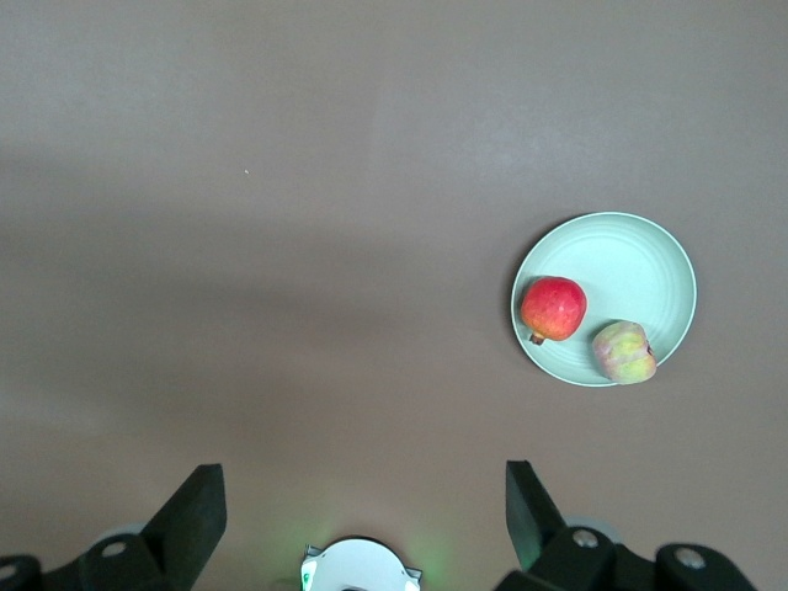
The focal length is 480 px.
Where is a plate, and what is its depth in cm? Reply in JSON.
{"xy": [633, 271], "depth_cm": 59.5}
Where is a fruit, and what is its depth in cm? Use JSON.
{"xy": [554, 302], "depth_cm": 54.7}
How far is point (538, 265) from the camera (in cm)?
60.0
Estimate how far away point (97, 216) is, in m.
0.646
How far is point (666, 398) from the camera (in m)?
0.632
